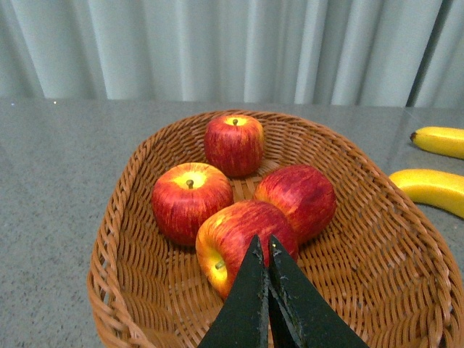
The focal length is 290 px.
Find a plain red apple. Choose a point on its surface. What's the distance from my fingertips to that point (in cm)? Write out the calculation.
Where the fingertips would meet: at (257, 239), depth ≈ 10.2 cm
Plain red apple: at (192, 191), depth ≈ 22.8 cm
Forward = object depth - fingertip depth = 22.8 - 10.2 = 12.6 cm
Right of the fingertips ≈ -4.0 cm
Down from the fingertips ≈ -1.1 cm
Total distance = √(forward² + right² + down²) = √(12.6² + (-4.0)² + (-1.1)²) = 13.3 cm
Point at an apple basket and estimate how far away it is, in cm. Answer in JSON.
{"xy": [380, 264], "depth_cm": 22.6}
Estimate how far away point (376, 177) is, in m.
0.264
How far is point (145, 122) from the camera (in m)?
0.523
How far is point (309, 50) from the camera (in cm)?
55.8
